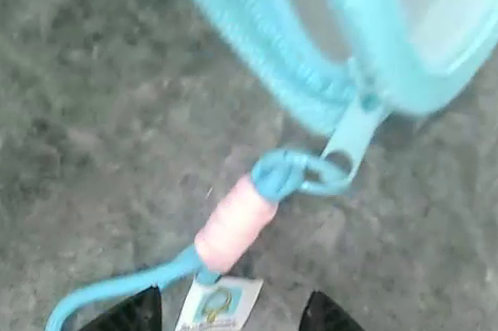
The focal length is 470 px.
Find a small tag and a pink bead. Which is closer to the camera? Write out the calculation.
Small tag: pixel (216, 308), depth ≈ 18.4 cm
Pink bead: pixel (235, 224), depth ≈ 16.3 cm
Depths: 16.3 < 18.4
Answer: pink bead
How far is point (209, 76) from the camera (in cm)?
16.3
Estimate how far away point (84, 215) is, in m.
0.17
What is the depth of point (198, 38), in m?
0.16
